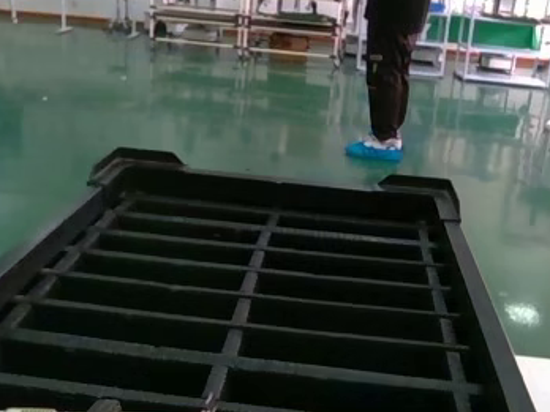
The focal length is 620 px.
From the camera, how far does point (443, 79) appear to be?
5.997 m

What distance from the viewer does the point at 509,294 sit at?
2285 millimetres

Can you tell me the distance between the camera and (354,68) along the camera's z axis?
5962 millimetres

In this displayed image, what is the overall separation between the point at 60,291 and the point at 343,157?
3.228 m

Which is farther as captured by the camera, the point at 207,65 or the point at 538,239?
the point at 207,65

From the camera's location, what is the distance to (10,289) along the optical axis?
1.405 ft

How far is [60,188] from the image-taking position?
288.5cm

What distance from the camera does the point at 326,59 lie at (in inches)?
243.62

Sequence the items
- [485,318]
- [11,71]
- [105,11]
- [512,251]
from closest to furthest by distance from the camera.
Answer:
[485,318] < [512,251] < [11,71] < [105,11]

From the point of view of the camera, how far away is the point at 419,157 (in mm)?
3780

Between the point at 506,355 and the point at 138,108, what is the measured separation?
13.334 feet

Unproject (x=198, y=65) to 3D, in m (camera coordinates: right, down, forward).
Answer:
(-0.707, -1.307, 5.705)

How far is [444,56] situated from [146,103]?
3232 millimetres

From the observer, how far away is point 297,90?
514.5 centimetres

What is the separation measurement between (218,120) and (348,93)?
1.444m

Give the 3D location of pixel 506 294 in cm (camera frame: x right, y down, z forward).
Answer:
(85.8, 32.7, 228.4)

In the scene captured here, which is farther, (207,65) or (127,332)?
(207,65)

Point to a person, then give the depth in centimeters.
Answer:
(400, 8), 293.7 centimeters
